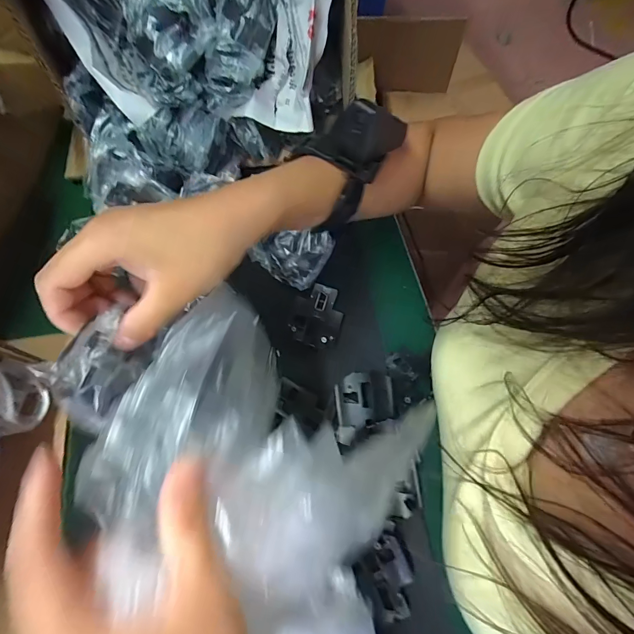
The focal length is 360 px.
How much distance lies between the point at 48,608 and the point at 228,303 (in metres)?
0.15

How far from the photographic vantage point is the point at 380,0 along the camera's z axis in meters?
1.32

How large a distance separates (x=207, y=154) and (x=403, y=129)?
0.21 meters

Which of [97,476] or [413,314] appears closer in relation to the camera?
[97,476]

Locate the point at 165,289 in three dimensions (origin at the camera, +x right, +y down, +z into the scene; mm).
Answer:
(-86, -16, 206)

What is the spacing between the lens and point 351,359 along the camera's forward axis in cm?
36.1

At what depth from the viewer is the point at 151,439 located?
0.18 metres

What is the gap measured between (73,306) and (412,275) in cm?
32.4

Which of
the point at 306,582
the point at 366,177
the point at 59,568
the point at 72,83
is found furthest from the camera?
the point at 72,83

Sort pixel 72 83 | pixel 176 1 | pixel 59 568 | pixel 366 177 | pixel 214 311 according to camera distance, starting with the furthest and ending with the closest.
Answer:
pixel 72 83
pixel 176 1
pixel 366 177
pixel 214 311
pixel 59 568

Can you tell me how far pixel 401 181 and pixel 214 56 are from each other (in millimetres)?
225

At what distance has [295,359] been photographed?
14.00 inches

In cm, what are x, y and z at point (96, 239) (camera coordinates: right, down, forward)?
(-11.7, -4.1, 19.3)

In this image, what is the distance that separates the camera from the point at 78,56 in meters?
0.36

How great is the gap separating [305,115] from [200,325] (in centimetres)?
28.8

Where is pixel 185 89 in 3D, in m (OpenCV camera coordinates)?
(-0.131, -0.227, 0.363)

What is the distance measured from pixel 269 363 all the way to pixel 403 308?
200 mm

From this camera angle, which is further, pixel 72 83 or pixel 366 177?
pixel 72 83

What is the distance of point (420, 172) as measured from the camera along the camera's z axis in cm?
32.6

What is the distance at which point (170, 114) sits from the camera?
37.0 centimetres

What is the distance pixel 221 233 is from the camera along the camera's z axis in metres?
0.22

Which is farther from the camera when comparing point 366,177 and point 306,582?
point 366,177

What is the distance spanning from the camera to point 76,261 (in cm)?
19.4
